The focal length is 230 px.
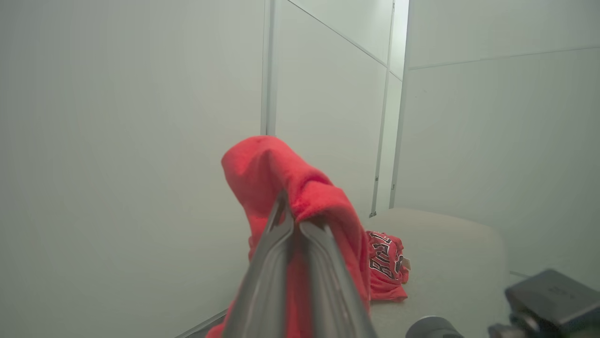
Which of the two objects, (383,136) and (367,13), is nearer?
(367,13)

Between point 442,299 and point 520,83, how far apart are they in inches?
38.36

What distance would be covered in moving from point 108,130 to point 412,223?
1.01m

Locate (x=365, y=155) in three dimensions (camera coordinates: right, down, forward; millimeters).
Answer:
(385, -39, 1306)

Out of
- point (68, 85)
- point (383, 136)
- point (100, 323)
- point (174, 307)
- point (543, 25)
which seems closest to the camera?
point (68, 85)

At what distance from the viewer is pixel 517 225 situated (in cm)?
95.9

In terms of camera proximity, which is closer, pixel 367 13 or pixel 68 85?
pixel 68 85

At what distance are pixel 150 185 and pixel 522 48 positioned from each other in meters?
1.41

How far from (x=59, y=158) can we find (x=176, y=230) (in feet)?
0.97

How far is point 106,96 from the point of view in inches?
17.34

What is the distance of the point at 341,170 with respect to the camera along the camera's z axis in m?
1.14

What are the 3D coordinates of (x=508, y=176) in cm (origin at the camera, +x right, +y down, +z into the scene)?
(91.8, 6.3, 95.7)

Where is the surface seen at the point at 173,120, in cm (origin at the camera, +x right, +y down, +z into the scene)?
(-30.5, -10.1, 54.9)

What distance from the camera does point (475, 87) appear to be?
987 mm

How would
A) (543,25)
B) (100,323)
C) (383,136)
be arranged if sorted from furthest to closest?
(383,136) > (543,25) > (100,323)

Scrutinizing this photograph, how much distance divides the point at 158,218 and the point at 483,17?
1436 millimetres

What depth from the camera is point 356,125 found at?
117.8 centimetres

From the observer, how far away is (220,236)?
0.71 metres

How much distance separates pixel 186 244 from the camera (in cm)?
62.7

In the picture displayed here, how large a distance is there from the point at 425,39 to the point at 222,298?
55.36 inches

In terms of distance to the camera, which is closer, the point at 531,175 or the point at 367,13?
the point at 531,175

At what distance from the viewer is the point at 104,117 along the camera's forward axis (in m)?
0.44

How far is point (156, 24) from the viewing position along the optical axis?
0.48m
